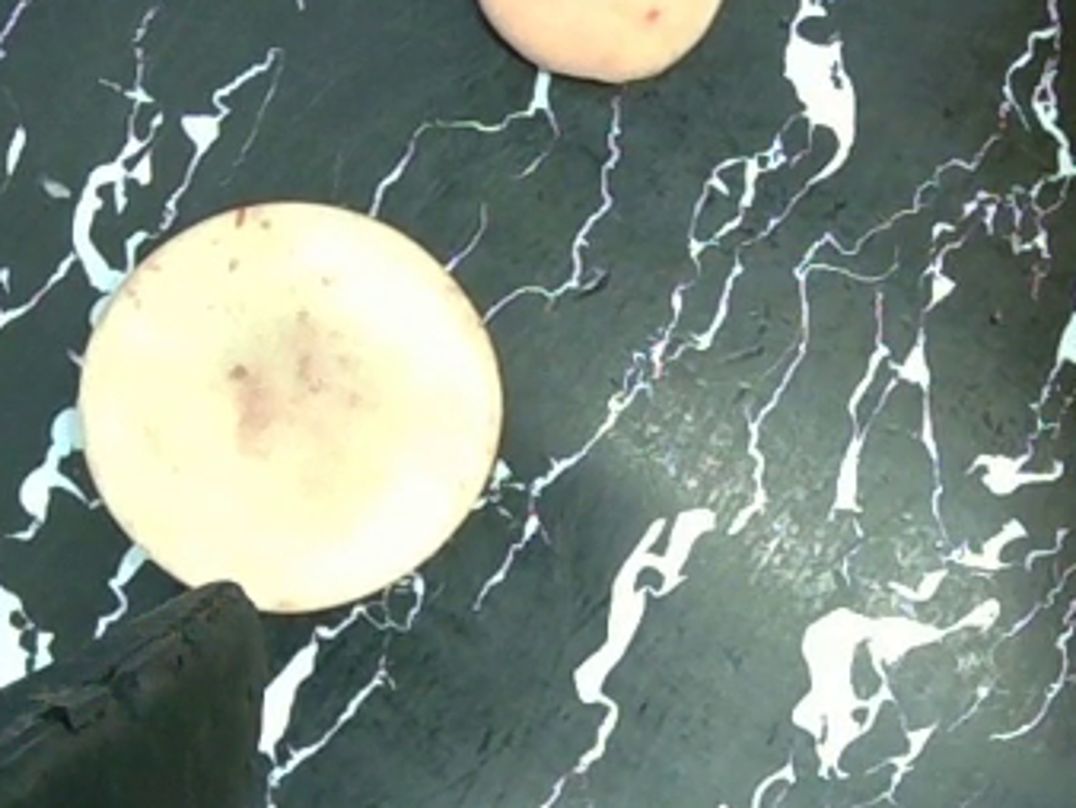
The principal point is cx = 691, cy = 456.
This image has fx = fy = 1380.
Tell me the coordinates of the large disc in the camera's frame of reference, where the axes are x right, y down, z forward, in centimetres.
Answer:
-8.5, -1.1, 29.4
